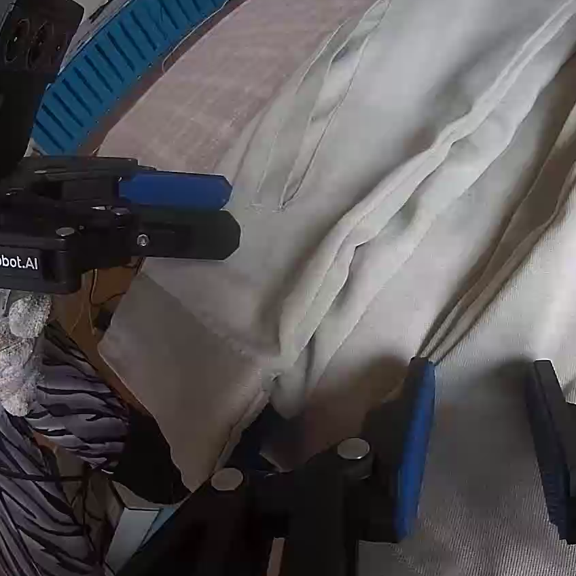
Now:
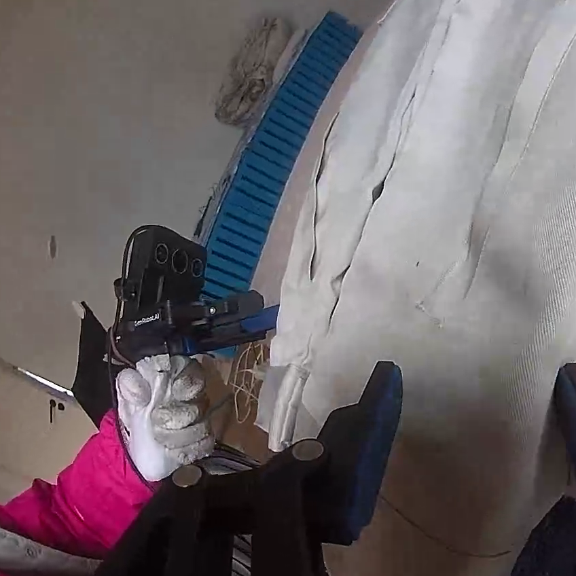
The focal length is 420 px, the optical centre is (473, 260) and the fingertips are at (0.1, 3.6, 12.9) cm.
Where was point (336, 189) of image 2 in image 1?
[363, 96]
